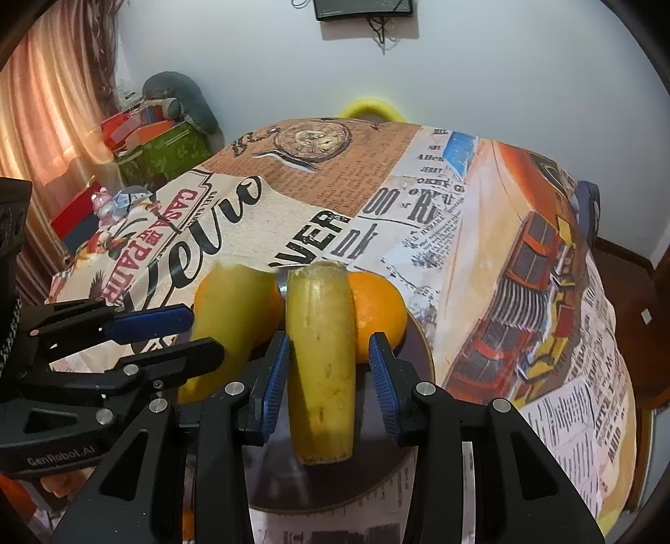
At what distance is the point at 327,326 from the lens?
12.2 cm

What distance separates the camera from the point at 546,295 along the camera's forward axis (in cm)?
18.3

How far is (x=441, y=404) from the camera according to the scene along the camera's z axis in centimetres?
6.7

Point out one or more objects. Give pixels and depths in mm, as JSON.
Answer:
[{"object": "plate", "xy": [314, 487], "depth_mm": 113}, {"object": "orange", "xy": [379, 316], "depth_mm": 153}]

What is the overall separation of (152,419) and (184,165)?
153.8cm

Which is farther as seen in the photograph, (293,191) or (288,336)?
(293,191)

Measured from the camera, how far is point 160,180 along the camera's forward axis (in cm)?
110.2

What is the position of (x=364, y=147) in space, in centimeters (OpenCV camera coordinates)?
(6.0, -20.9, 38.0)

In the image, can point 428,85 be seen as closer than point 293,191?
No

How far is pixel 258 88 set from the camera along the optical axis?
1023 millimetres

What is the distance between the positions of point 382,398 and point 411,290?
5.55 inches

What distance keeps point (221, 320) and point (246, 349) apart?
21mm

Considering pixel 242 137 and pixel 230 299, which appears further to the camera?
pixel 242 137

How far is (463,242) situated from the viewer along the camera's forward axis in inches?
9.01

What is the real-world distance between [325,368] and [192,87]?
157.0 centimetres

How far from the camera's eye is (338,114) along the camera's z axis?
1.04 m

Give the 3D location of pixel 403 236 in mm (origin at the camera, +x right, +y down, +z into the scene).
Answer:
(77, -42, 254)

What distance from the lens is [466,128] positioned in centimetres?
87.2
